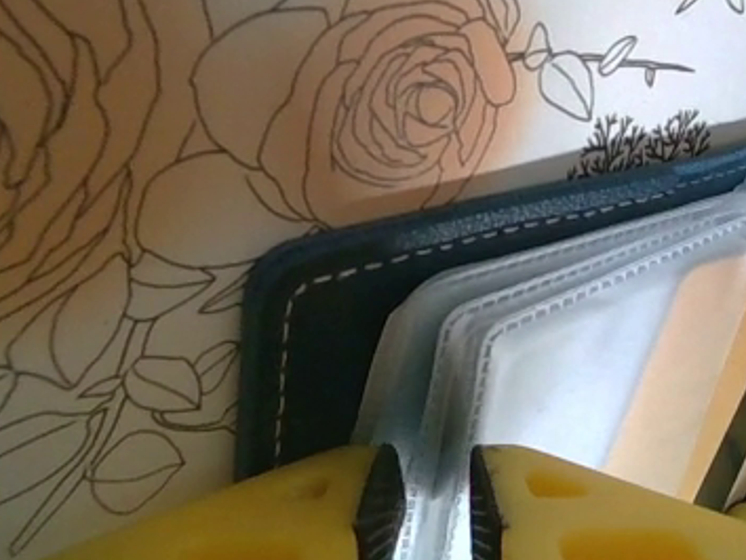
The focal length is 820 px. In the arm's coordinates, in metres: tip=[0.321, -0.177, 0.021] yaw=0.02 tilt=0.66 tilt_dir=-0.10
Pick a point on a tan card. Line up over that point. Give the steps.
Tan card: pixel (713, 358)
Where the gripper would land: (429, 480)
Gap right in the picture: about 0.053 m
Gap up in the picture: about -0.009 m, after correcting for the viewing angle (in raw pixels, the point is above the landing spot)
Picture right, in the arm's axes = (cos(yaw), sin(yaw)) = (cos(0.02), sin(0.02)) = (1.000, 0.020)
Picture up, in the arm's axes = (-sin(yaw), cos(yaw)) = (-0.020, 1.000)
Move = gap right * picture right + gap up * picture up = 0.053 * (1.000, 0.020) + (-0.009) * (-0.020, 1.000) = (0.053, -0.008) m
Target = tip + move = (0.321, -0.177) + (0.053, -0.008) = (0.374, -0.185) m
Length of the move = sqrt(0.053^2 + (-0.008)^2) = 0.054 m
Already lined up (within 0.02 m)? 0.054 >= 0.02, so no
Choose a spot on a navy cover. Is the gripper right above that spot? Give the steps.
Navy cover: pixel (298, 306)
Where the gripper would land: (429, 480)
Gap right in the picture: about -0.011 m
Gap up in the picture: about 0.029 m
Picture right, in the arm's axes = (cos(yaw), sin(yaw)) = (cos(0.02), sin(0.02)) = (1.000, 0.020)
Picture up, in the arm's axes = (-sin(yaw), cos(yaw)) = (-0.020, 1.000)
Move = gap right * picture right + gap up * picture up = -0.011 * (1.000, 0.020) + 0.029 * (-0.020, 1.000) = (-0.012, 0.029) m
Target = tip + move = (0.321, -0.177) + (-0.012, 0.029) = (0.309, -0.148) m
Length of the move = sqrt((-0.012)^2 + 0.029^2) = 0.031 m
Lined up (within 0.02 m)? 0.031 >= 0.02, so no
